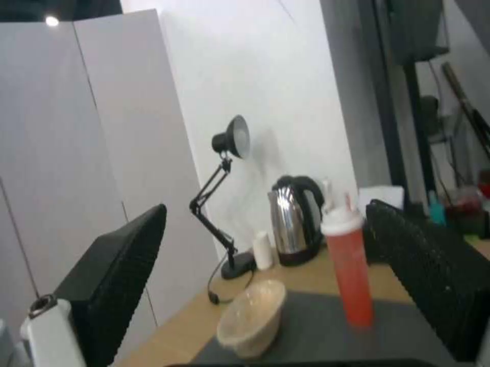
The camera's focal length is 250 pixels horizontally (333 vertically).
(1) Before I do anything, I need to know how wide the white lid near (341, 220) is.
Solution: 58 mm
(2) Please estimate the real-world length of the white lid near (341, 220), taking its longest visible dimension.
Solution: 82 mm
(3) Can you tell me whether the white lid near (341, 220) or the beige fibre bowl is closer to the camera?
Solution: the white lid
